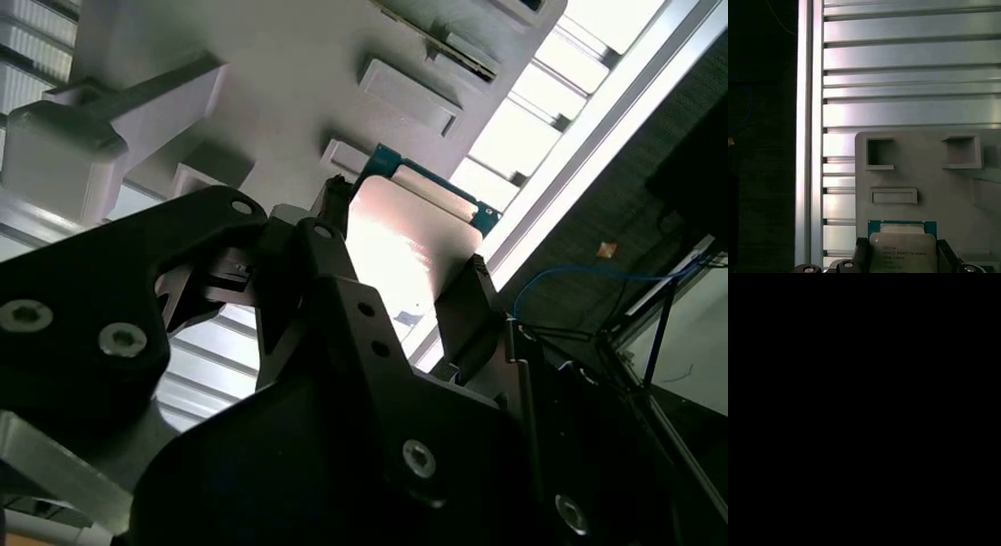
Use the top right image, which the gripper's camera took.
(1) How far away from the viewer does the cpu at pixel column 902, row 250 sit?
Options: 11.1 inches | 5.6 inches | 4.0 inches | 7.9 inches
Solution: 5.6 inches
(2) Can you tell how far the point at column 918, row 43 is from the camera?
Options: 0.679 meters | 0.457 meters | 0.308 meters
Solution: 0.308 meters
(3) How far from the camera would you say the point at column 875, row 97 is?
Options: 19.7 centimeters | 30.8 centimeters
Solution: 30.8 centimeters
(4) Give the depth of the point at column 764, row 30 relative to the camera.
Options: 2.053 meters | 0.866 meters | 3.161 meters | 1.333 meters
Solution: 1.333 meters
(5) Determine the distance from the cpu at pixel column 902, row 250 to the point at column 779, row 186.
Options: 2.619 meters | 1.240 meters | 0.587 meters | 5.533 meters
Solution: 1.240 meters
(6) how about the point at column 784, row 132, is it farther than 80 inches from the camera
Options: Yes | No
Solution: No
